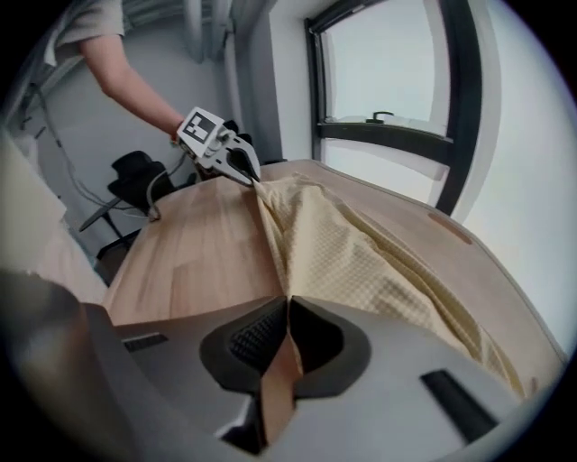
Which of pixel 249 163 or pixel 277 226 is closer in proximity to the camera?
pixel 277 226

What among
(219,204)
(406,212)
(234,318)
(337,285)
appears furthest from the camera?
(219,204)

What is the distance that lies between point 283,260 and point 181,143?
0.285 meters

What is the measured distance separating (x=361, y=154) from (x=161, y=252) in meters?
0.985

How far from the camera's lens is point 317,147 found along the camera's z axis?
0.965 metres

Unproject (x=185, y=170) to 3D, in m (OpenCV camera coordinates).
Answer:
(-1.204, -0.673, 1.301)

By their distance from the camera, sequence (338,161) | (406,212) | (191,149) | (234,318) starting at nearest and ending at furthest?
1. (234,318)
2. (191,149)
3. (406,212)
4. (338,161)

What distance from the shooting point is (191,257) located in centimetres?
19.6

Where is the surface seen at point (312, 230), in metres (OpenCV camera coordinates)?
(0.035, 0.003, 0.193)

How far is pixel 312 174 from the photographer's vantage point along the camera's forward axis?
464 mm

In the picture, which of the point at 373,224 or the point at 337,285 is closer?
the point at 337,285

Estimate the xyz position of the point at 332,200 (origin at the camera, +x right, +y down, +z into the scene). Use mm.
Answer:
(89, -55, 261)

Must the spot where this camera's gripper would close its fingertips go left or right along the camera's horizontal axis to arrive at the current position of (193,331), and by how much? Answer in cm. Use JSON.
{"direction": "left", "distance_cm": 3.7}

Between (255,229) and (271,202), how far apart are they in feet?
0.199

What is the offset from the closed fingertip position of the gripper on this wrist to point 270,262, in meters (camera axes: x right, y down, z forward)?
(-0.016, -0.007, 0.076)

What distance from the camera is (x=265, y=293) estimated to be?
0.146 meters

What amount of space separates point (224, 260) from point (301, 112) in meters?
1.071

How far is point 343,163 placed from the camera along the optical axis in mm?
873

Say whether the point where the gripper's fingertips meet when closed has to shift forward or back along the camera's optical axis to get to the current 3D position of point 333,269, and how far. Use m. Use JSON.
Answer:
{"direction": "forward", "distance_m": 0.043}

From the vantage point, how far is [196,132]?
0.626ft

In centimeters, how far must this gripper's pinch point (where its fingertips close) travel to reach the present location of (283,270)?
5.1

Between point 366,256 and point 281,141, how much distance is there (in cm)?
97.5

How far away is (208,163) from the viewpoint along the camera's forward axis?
245 millimetres

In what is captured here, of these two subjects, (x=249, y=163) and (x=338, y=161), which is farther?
(x=338, y=161)

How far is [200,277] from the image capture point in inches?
6.52

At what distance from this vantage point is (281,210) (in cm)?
23.6

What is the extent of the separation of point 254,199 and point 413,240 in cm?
35.0
